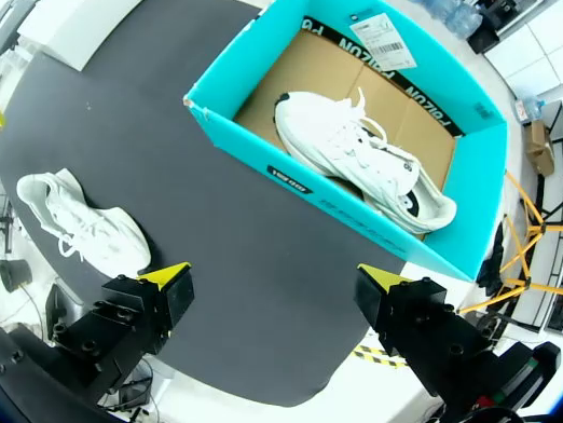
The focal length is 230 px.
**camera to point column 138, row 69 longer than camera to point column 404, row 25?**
yes

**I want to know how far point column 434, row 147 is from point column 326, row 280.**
32.2 centimeters

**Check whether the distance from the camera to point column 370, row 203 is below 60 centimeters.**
yes

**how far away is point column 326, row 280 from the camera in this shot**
35.3 centimeters

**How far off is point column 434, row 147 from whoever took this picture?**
36.2 centimeters

